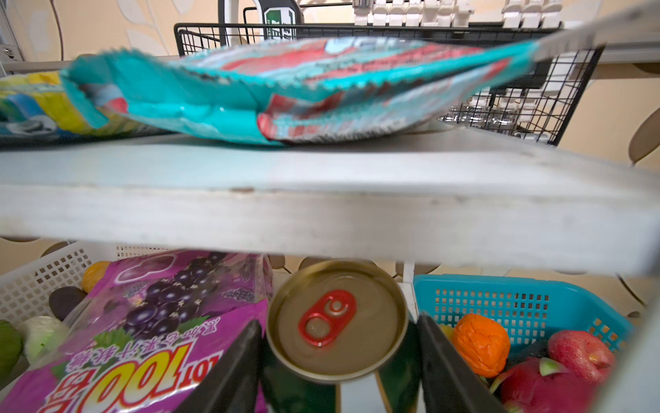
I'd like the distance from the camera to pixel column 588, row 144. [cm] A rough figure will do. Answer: 36 centimeters
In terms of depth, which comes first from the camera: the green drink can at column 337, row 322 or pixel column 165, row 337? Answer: the green drink can at column 337, row 322
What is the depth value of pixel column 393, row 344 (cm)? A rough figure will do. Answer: 8 centimeters
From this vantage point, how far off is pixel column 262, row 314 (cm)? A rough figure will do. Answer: 14 centimeters
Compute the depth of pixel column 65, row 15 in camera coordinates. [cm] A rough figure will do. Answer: 40 centimeters
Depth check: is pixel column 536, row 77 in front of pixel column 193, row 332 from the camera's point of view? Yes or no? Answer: no
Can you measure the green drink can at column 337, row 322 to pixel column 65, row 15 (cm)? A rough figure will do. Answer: 66 centimeters
